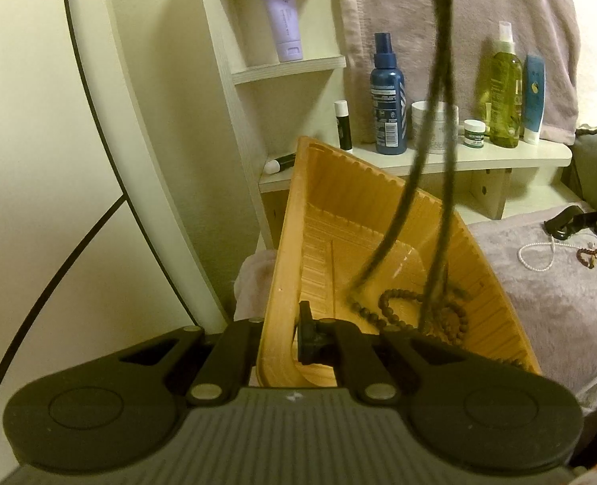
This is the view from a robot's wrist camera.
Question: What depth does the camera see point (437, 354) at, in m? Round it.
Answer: approximately 0.07 meters

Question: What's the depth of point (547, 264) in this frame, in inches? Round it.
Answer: approximately 11 inches

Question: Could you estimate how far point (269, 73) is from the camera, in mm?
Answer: approximately 262 millimeters

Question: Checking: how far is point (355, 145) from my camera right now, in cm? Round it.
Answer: approximately 38 centimeters

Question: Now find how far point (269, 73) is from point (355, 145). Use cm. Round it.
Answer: approximately 16 centimeters

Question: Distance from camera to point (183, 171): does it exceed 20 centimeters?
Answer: yep

